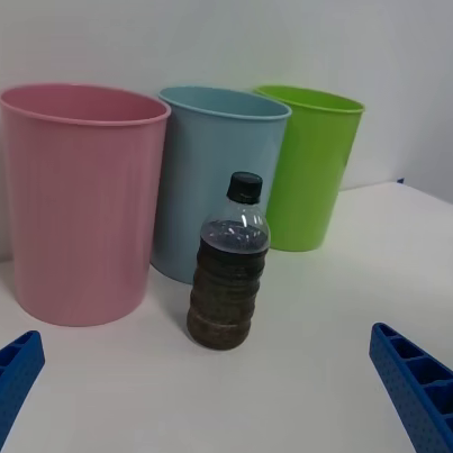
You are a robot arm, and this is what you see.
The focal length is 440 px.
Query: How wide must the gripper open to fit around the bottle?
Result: about 6.6 centimeters
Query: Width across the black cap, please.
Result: about 2.9 centimeters
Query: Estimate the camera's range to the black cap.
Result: about 40.2 centimeters
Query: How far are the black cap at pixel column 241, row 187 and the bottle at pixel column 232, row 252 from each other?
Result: about 6.1 centimeters
